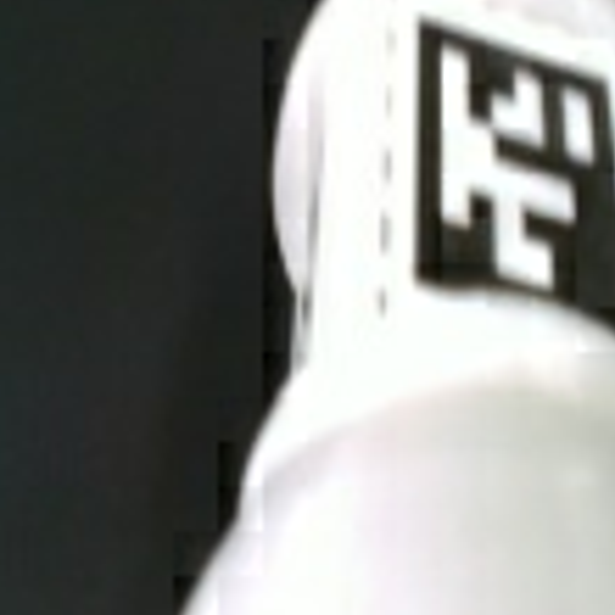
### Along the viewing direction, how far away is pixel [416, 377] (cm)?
~6.0 cm

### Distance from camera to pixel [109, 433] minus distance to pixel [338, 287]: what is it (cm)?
~5.2 cm

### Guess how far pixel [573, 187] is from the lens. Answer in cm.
~8.2 cm

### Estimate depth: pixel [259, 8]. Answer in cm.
~14.6 cm

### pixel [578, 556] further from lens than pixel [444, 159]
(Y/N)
N

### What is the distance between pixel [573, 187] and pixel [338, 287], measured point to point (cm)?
~2.6 cm

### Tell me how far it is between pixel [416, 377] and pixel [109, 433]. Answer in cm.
~7.3 cm

